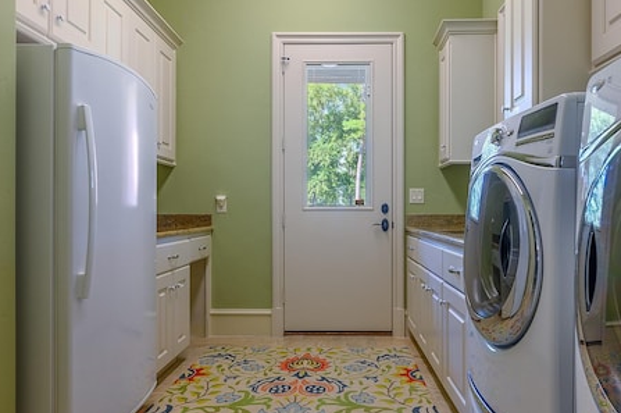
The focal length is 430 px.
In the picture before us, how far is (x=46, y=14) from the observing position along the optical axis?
2026 mm

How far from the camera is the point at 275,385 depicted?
95.9 inches

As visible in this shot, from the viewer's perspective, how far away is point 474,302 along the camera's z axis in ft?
4.53

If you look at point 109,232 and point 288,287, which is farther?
point 288,287

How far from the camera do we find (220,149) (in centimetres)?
350

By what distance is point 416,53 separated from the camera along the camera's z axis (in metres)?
3.39

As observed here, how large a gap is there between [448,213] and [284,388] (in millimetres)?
1821

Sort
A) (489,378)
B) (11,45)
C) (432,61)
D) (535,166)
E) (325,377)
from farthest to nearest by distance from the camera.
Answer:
(432,61)
(325,377)
(11,45)
(489,378)
(535,166)

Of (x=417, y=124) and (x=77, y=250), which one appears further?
(x=417, y=124)

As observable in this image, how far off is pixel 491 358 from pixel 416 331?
5.66ft

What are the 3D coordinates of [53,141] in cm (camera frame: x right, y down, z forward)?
(-88, -22, 157)

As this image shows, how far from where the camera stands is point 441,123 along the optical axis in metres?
3.24

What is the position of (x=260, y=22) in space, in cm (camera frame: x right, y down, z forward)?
(-38, -144, 348)

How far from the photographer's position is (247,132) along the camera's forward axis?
3.49 m

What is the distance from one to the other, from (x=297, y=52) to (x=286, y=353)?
229 cm

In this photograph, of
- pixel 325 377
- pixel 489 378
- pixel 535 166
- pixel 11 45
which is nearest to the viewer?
pixel 535 166

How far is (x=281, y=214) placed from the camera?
11.3 feet

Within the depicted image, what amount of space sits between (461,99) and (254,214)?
5.83 feet

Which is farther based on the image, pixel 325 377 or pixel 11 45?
pixel 325 377

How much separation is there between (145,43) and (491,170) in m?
2.55

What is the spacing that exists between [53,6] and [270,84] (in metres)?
1.65

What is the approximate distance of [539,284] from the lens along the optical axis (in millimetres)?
989

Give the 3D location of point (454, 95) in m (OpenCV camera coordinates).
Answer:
(1.02, -0.78, 2.99)
